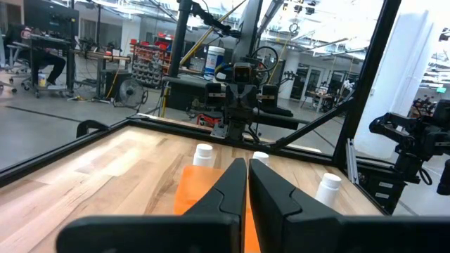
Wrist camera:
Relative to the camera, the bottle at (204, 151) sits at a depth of 45cm.
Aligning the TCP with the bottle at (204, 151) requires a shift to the left.
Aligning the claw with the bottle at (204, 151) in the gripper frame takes 6cm left and 14cm down.
